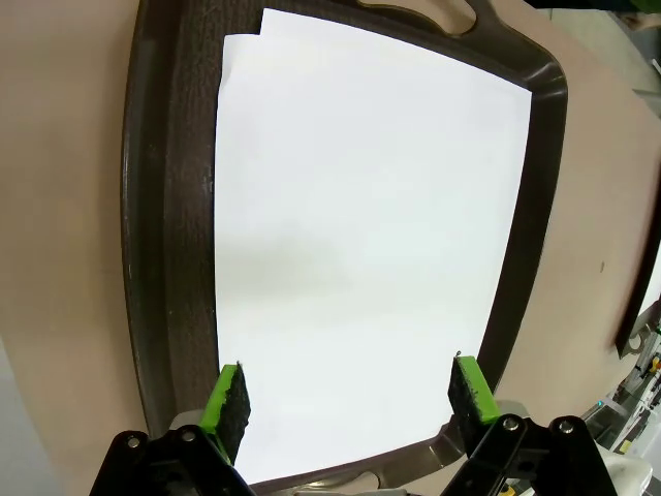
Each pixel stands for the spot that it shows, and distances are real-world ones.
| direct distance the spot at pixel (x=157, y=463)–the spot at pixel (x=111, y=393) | 14.4 cm |
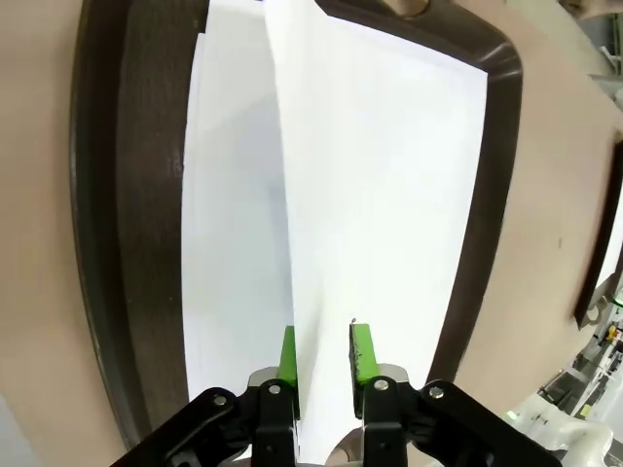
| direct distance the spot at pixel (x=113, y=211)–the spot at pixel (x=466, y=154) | 24.3 cm |
